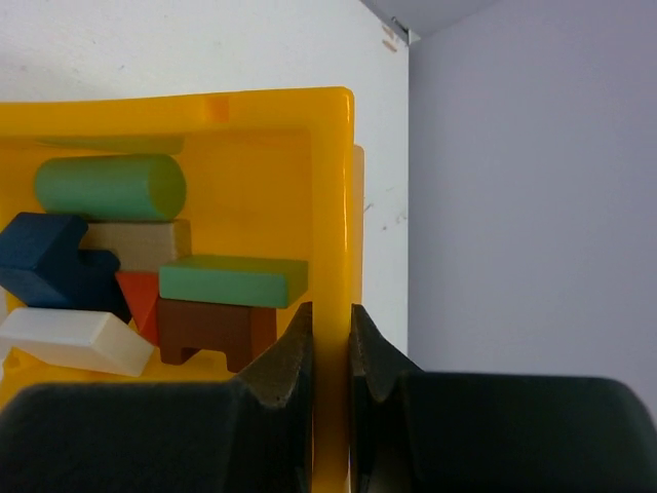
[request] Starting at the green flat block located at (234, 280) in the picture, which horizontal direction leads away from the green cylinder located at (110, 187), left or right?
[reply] right
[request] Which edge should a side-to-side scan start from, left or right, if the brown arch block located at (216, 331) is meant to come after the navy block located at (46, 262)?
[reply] left
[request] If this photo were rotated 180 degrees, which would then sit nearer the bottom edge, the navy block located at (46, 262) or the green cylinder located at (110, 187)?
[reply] the green cylinder
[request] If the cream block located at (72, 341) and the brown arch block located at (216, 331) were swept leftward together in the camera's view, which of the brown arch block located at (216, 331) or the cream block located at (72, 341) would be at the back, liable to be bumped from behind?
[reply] the brown arch block
